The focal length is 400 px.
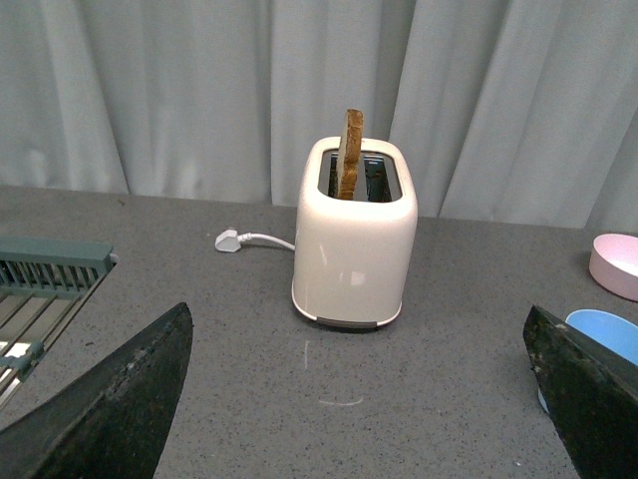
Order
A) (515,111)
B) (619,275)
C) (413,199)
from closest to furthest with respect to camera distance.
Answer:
1. (413,199)
2. (619,275)
3. (515,111)

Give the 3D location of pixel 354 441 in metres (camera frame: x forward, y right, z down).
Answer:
(0.363, 0.033, 0.180)

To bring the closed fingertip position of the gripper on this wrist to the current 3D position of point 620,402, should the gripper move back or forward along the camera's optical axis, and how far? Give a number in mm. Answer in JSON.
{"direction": "back", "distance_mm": 31}

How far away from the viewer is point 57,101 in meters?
0.656

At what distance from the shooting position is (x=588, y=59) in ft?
1.831

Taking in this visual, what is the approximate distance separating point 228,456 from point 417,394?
0.193 meters

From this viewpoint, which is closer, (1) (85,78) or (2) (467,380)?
(2) (467,380)

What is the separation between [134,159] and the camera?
713 mm

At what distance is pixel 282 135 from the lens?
2.153 feet

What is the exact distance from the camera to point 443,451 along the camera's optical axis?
0.361 m

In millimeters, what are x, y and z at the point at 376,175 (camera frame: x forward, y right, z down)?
(504, 73, -89)

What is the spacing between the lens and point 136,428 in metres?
0.074

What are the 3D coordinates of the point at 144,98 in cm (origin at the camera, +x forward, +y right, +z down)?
(64.9, -28.7, -24.1)

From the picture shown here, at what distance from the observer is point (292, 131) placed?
0.651m

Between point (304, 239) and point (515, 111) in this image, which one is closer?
point (304, 239)

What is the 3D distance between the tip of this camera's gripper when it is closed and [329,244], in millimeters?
305

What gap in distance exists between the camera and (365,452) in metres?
0.355

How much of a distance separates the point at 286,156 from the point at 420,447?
0.483 meters

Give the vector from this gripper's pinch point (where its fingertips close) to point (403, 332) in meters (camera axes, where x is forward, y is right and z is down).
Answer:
(0.376, 0.091, 0.087)

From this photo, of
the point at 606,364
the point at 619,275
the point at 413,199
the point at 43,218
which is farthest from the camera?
the point at 43,218

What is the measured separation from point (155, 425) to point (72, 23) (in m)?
0.693

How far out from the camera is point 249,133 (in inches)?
26.25

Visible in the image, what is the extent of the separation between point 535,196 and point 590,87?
18.1 cm

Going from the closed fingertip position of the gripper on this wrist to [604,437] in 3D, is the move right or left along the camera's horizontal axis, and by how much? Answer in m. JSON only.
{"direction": "right", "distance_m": 0.044}

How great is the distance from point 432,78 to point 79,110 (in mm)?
566

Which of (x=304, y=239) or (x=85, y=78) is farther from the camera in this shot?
(x=85, y=78)

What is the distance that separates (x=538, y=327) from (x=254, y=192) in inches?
26.24
